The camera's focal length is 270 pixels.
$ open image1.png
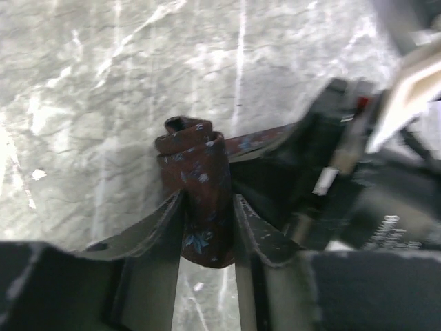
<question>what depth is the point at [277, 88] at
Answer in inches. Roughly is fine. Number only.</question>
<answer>10</answer>
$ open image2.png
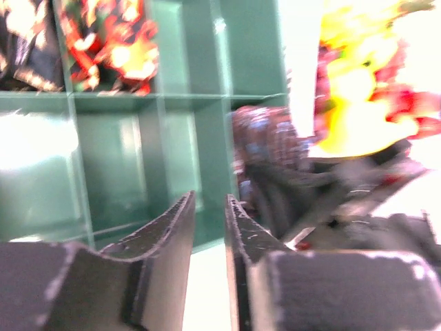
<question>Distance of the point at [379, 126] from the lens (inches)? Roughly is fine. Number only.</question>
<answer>13</answer>
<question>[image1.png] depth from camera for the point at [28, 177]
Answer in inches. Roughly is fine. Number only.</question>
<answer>6</answer>
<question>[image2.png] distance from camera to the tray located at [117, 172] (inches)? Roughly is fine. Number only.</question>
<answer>10</answer>
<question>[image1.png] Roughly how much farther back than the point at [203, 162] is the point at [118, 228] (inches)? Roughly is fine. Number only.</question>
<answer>2</answer>
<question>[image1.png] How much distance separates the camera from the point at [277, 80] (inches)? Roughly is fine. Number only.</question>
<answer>10</answer>
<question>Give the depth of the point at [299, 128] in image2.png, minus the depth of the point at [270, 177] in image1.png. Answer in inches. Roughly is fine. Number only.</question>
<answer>3</answer>
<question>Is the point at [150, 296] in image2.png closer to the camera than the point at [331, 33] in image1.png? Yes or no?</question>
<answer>Yes</answer>
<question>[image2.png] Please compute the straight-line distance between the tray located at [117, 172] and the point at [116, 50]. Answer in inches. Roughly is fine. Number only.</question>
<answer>5</answer>
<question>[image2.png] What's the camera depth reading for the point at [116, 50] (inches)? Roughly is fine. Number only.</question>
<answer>7</answer>
